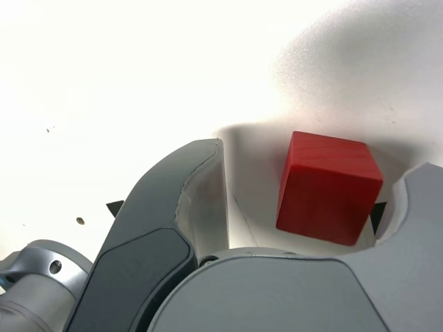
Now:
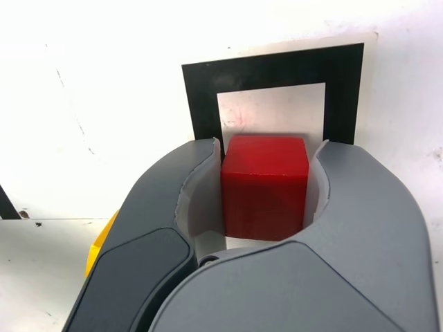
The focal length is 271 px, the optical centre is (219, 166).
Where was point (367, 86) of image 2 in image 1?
out of view
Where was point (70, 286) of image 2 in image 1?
out of view
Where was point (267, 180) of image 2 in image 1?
moved
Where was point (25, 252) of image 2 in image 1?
out of view
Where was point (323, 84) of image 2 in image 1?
out of view
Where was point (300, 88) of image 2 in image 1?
out of view
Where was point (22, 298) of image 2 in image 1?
out of view
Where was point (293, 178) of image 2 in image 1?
moved
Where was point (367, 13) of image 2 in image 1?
out of view
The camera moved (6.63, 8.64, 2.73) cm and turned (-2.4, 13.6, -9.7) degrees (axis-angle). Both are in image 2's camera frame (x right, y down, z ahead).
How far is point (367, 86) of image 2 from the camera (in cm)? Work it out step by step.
Match in image 1: out of view, so can't triangulate
Depth by eye: about 14.7 cm
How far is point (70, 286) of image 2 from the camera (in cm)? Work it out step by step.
Match in image 1: out of view, so can't triangulate
Depth by eye: about 27.5 cm
